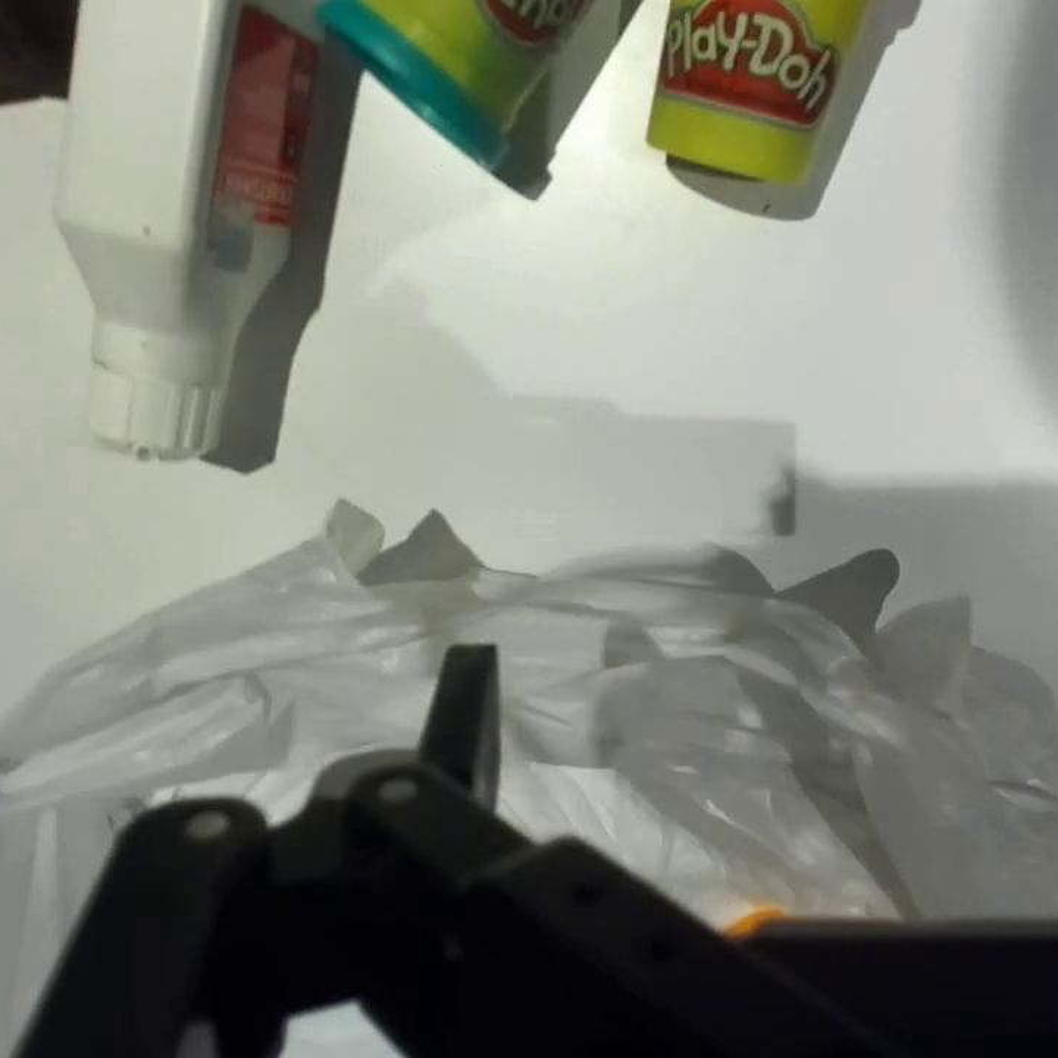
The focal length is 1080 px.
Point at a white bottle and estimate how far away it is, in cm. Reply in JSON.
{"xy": [194, 68], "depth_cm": 22.2}
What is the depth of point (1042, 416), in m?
0.269
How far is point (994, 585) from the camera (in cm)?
28.1
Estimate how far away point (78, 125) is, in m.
0.228
